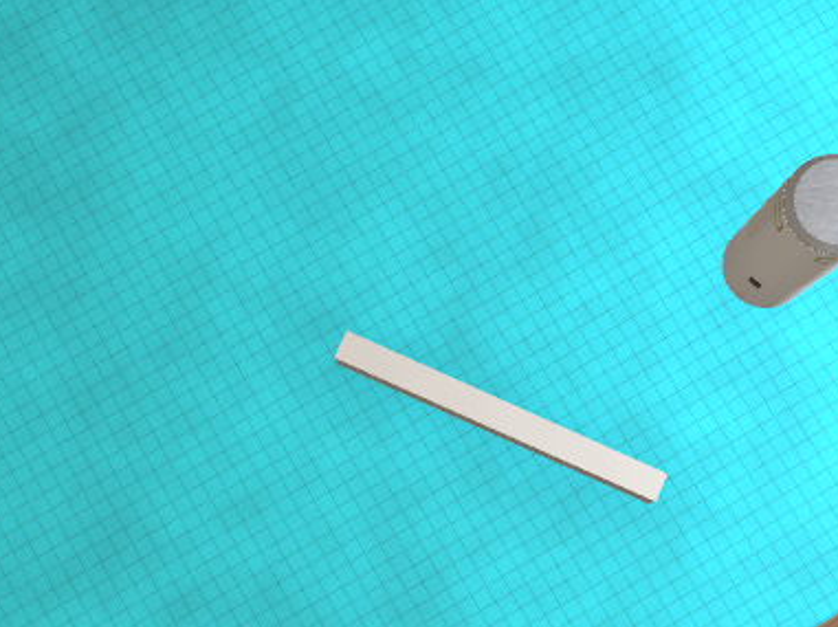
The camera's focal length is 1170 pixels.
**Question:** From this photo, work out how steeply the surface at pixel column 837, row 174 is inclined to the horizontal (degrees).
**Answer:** 0

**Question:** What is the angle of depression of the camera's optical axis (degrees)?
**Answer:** 78

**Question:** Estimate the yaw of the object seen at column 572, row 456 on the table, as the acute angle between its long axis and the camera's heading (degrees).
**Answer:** 64

